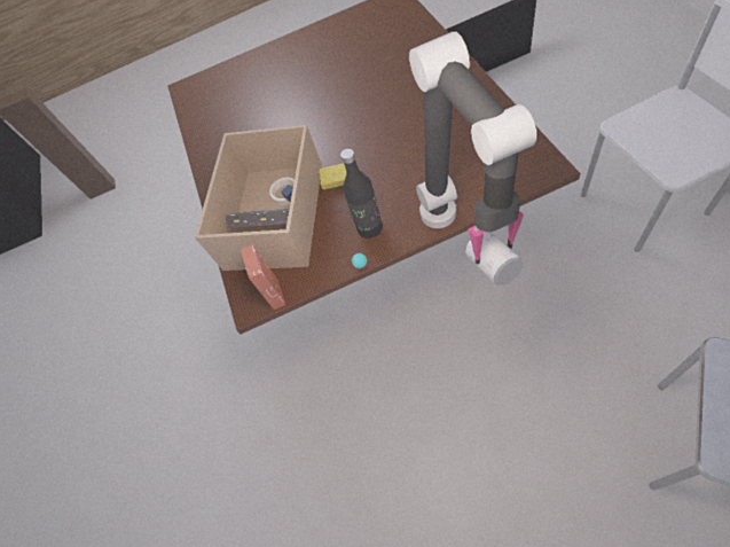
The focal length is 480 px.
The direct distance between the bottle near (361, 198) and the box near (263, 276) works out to thirty-one centimetres.
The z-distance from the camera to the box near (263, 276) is one hundred seventeen centimetres.
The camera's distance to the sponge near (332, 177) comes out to one hundred forty-seven centimetres.
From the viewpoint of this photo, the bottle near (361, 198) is one hundred twenty-one centimetres away.
